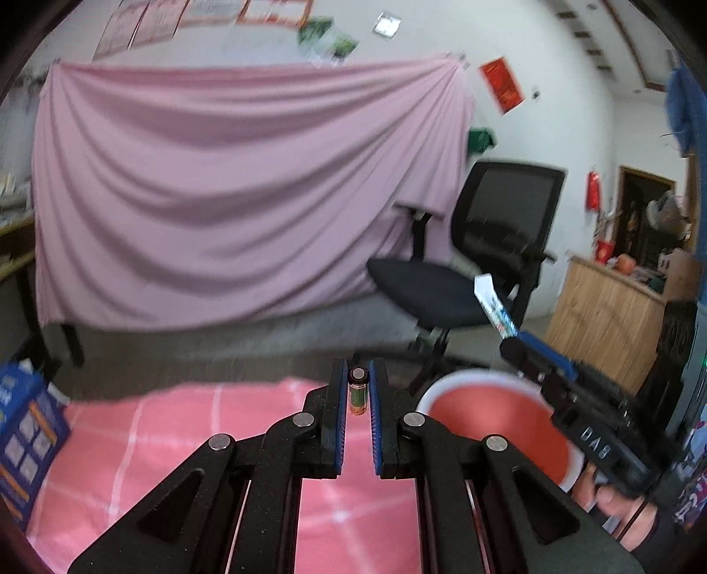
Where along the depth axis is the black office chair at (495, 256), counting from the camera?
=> Roughly 91.3 cm.
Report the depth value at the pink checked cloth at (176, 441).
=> Roughly 21.2 cm.
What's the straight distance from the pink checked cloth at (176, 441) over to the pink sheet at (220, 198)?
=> Roughly 79.3 cm.
